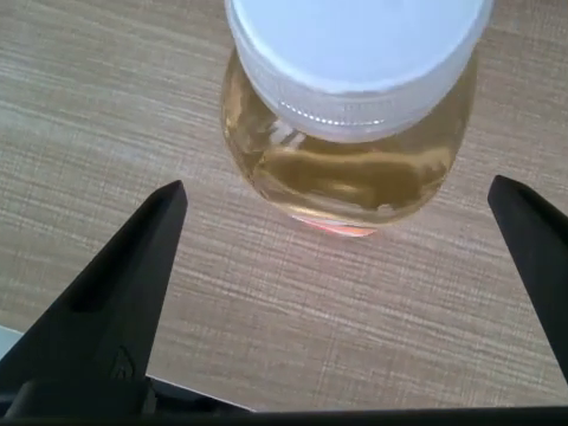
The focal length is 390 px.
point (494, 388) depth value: 20.5 cm
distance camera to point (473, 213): 21.6 cm
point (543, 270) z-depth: 9.2 cm
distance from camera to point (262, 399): 21.9 cm
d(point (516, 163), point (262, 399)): 19.8 cm
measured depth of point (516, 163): 21.6 cm
